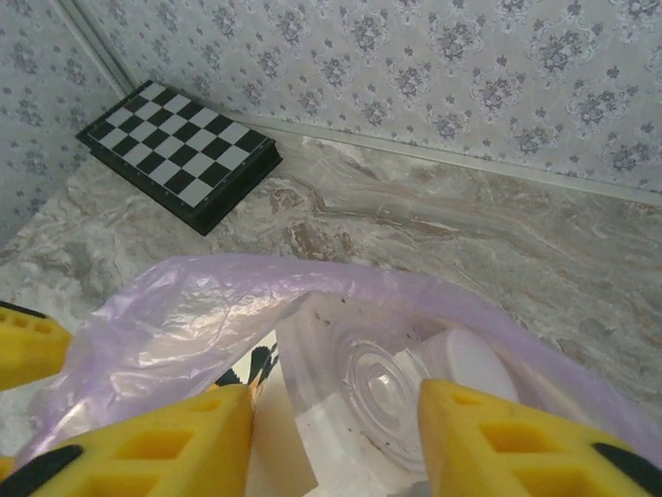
[request] How far is point (288, 234) to point (492, 173) (cm)? Answer in JSON.
[reply] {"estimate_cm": 30.4}
[request] What's the depth to point (373, 201) (cm)? Answer in JSON.
[reply] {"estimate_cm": 58.2}
[request] Need depth of point (492, 173) from the camera. Answer in cm. Answer in JSON.
[reply] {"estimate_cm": 57.2}
[request] Which is closest to the camera between point (230, 187) and point (495, 409)? Answer in JSON.
[reply] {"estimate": "point (495, 409)"}
